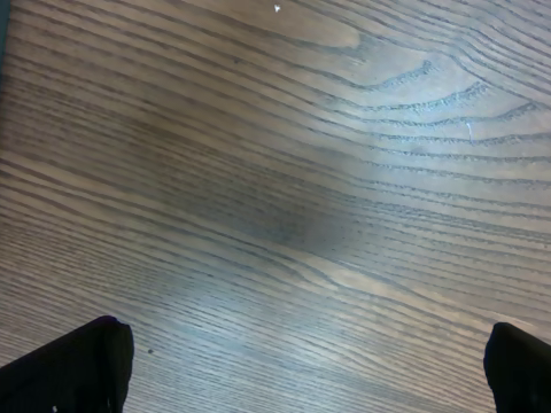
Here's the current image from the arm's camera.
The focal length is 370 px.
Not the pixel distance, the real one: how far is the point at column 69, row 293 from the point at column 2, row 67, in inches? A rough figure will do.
Around 5 in, point to point.
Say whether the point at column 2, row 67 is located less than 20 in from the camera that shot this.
Yes.
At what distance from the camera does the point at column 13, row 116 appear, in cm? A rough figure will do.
Close to 21 cm.
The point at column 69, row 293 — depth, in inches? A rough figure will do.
The depth is 9 in.
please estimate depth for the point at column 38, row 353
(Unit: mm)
It's roughly 75 mm from the lens.
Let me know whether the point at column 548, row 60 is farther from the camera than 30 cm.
No.
